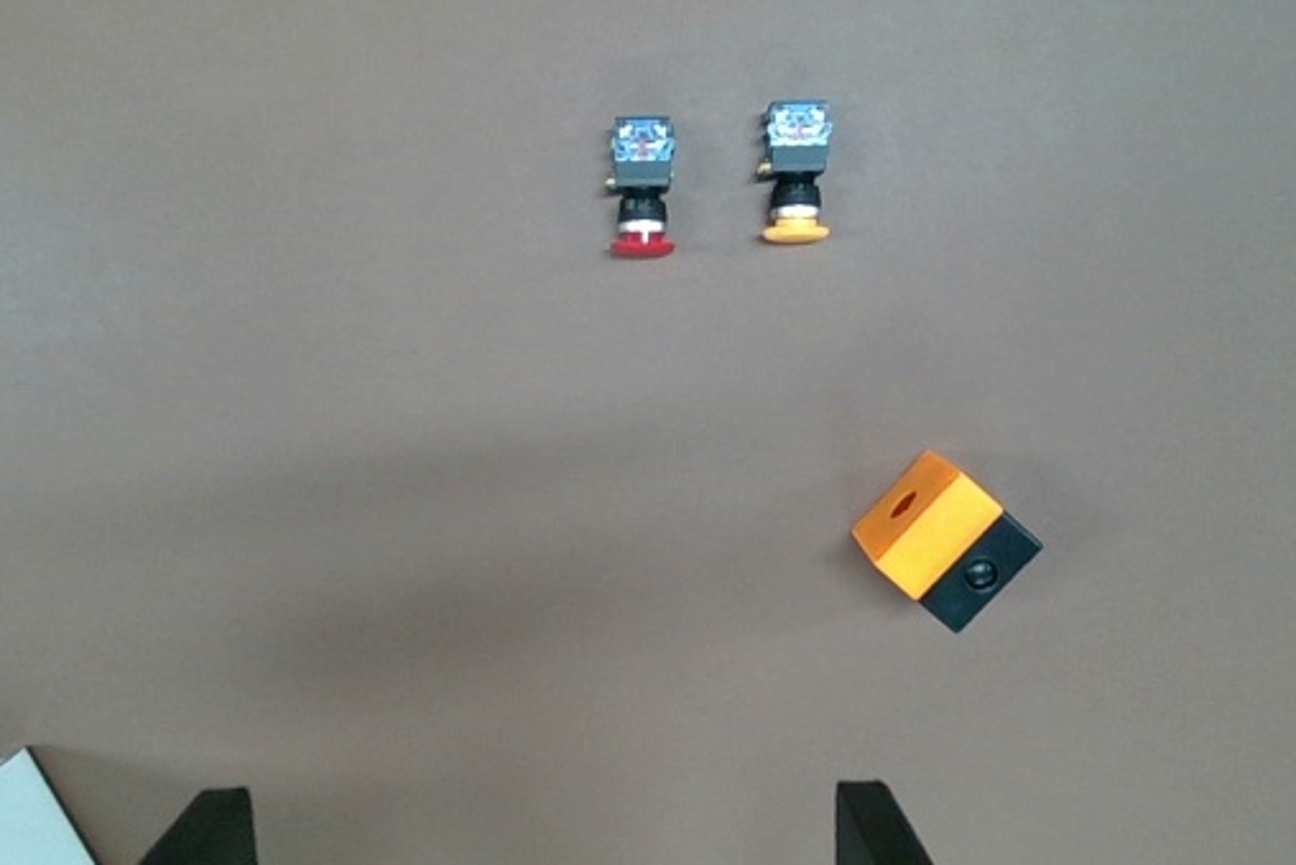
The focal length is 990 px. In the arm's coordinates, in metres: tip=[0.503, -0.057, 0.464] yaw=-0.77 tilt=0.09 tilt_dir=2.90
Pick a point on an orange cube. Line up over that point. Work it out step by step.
Orange cube: at (945, 542)
Spot straight below the gripper: (643, 417)
Gap right in the image ≈ 0.172 m
Gap up in the image ≈ -0.062 m
Image right, in the arm's axes = (cos(yaw), sin(yaw)) = (cos(-0.77), sin(-0.77)) = (0.718, -0.696)
Image up, in the arm's axes = (-sin(yaw), cos(yaw)) = (0.696, 0.718)
Move = gap right × image right + gap up × image up = 0.172 × (0.718, -0.696) + (-0.062) × (0.696, 0.718) = (0.080, -0.164) m
Target = tip + move = (0.503, -0.057) + (0.080, -0.164) = (0.583, -0.221) m
Distance to move = √(0.080² + (-0.164)²) = 0.182 m
Lined up before moving (within 0.02 m)? 0.182 ≥ 0.02, so no
